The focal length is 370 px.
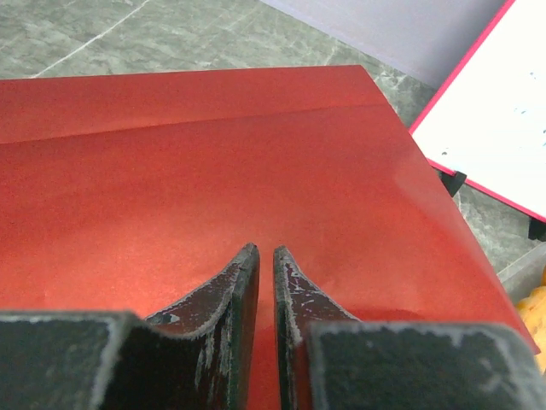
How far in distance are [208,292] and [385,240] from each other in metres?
0.166

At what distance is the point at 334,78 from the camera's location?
0.319m

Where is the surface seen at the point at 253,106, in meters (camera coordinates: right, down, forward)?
(-0.014, -0.075, 0.283)

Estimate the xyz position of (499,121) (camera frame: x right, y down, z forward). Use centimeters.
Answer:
(24.7, -9.1, 39.3)

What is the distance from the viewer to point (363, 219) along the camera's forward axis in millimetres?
240

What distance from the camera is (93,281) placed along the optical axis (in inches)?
7.65

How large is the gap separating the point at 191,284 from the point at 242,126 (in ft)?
0.402

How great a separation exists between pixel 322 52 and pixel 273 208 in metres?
0.313

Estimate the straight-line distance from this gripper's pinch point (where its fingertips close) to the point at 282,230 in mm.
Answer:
78

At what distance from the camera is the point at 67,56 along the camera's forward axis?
1.229 ft

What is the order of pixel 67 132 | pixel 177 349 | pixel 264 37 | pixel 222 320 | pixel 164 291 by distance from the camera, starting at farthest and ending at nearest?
pixel 264 37 > pixel 67 132 > pixel 164 291 > pixel 222 320 > pixel 177 349

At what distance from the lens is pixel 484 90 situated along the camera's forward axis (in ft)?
1.228

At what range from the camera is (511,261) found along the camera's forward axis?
1.515ft

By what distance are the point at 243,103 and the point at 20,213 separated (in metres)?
0.163

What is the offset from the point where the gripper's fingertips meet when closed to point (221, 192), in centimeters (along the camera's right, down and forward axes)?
(-3.0, -2.6, 8.6)

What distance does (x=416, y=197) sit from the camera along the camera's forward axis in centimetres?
25.7

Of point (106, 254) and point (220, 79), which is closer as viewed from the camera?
point (106, 254)

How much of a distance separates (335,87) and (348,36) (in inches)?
8.20

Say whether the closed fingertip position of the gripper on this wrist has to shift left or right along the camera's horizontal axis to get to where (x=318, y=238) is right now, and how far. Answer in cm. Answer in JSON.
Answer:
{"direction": "right", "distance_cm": 3.1}

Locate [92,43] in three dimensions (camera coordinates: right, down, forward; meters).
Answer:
(-0.188, -0.167, 0.385)

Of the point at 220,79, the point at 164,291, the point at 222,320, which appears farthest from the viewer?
the point at 220,79

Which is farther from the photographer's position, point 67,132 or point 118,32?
point 118,32

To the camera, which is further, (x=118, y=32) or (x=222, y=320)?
(x=118, y=32)

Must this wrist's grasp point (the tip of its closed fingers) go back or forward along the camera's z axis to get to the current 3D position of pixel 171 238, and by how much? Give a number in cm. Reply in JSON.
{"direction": "forward", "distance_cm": 6.4}

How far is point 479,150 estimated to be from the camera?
414 millimetres

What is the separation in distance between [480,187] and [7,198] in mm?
466

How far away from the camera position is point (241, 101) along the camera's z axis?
284 millimetres
